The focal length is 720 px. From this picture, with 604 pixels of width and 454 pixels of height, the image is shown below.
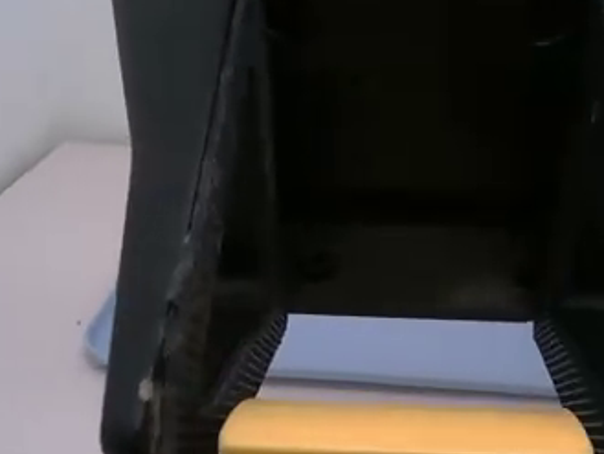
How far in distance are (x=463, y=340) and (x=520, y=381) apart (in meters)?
0.061

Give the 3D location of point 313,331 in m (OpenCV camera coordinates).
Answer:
(0.009, 0.081, 0.551)

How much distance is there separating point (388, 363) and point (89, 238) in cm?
33.3

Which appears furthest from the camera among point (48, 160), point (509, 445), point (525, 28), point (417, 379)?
point (48, 160)

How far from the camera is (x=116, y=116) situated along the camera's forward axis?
924 millimetres

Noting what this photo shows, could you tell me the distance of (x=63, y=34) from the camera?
0.893m

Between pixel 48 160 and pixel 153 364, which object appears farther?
pixel 48 160

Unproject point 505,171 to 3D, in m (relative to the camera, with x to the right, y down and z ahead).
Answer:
(0.034, -0.009, 0.116)

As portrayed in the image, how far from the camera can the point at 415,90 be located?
11.3 cm

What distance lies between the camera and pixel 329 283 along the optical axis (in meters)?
0.135

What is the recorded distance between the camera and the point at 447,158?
117mm

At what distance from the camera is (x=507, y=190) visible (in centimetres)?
11.8

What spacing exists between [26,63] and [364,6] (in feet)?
2.688

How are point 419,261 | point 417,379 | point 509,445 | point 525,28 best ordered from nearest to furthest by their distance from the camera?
1. point 509,445
2. point 525,28
3. point 419,261
4. point 417,379

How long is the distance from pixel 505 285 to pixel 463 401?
1.233ft

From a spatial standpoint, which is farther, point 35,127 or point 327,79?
point 35,127

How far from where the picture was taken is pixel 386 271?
131 mm

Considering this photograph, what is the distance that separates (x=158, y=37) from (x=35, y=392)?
450 mm

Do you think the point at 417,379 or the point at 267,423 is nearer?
the point at 267,423

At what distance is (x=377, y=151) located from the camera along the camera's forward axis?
119mm

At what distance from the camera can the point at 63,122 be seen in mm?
934

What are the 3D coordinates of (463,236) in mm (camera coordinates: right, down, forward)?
(28, 2, 124)

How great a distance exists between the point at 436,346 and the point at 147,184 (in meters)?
0.485
